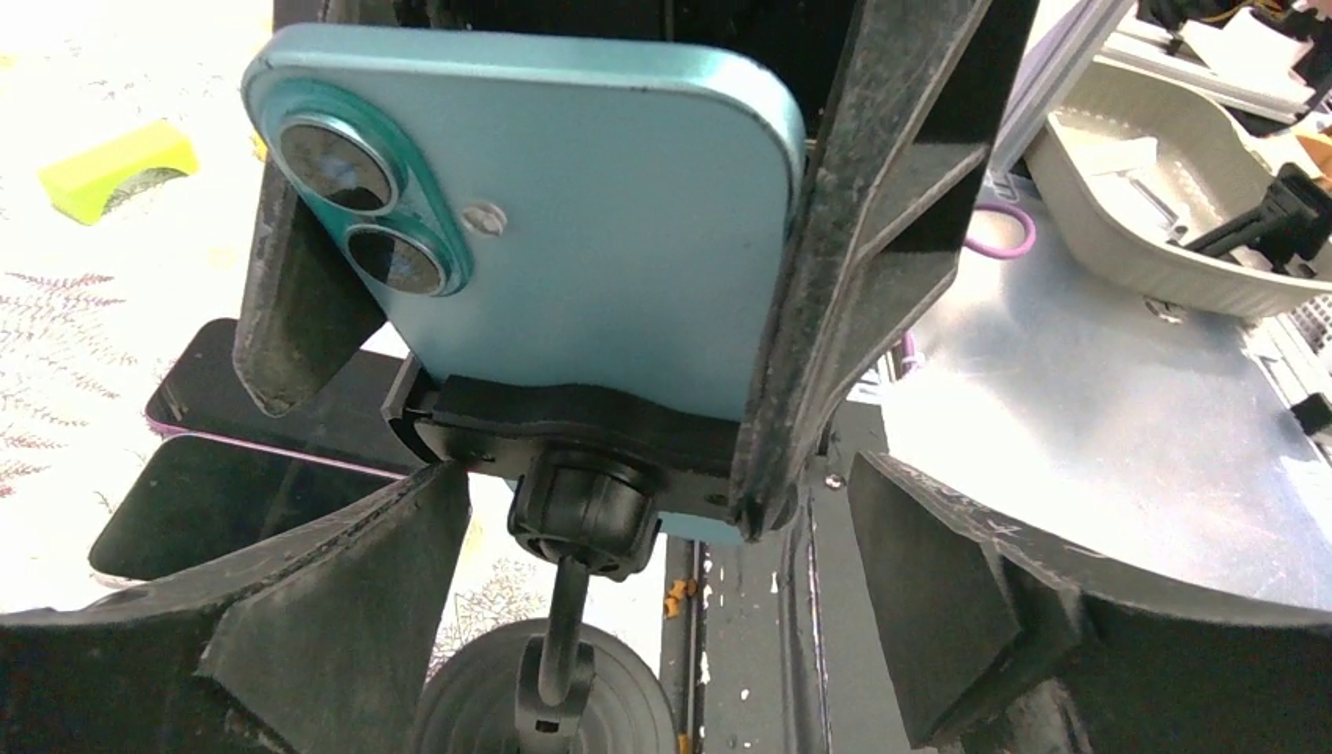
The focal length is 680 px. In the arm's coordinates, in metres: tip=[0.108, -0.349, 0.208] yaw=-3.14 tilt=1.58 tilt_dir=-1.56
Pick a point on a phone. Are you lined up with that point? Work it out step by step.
Phone: at (542, 179)
Going straight down, the gripper lands at: (659, 469)
Error right in the picture ≈ -0.031 m
Error up in the picture ≈ -0.010 m (measured in the arm's xy plane; from this camera angle, the point appears above the landing spot)
Picture right, in the arm's axes = (cos(yaw), sin(yaw)) = (cos(-3.14), sin(-3.14)) = (-1.000, -0.002)
Picture up, in the arm's axes = (-sin(yaw), cos(yaw)) = (0.002, -1.000)
Move = error right × picture right + error up × picture up = -0.031 × (-1.000, -0.002) + (-0.010) × (0.002, -1.000) = (0.031, 0.010) m
New position = tip + move = (0.108, -0.349) + (0.031, 0.010) = (0.139, -0.339) m
Distance to move = √(0.031² + 0.010²) = 0.033 m
Lined up (within 0.02 m)? 0.033 ≥ 0.02, so no
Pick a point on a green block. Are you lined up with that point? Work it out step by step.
Green block: at (80, 181)
Going straight down, the gripper lands at: (659, 469)
Error right in the picture ≈ -0.300 m
Error up in the picture ≈ 0.244 m
Picture right, in the arm's axes = (cos(yaw), sin(yaw)) = (cos(-3.14), sin(-3.14)) = (-1.000, -0.002)
Picture up, in the arm's axes = (-sin(yaw), cos(yaw)) = (0.002, -1.000)
Move = error right × picture right + error up × picture up = -0.300 × (-1.000, -0.002) + 0.244 × (0.002, -1.000) = (0.300, -0.243) m
New position = tip + move = (0.108, -0.349) + (0.300, -0.243) = (0.408, -0.592) m
Distance to move = √(0.300² + (-0.243)²) = 0.386 m
Lined up (within 0.02 m)? 0.386 ≥ 0.02, so no
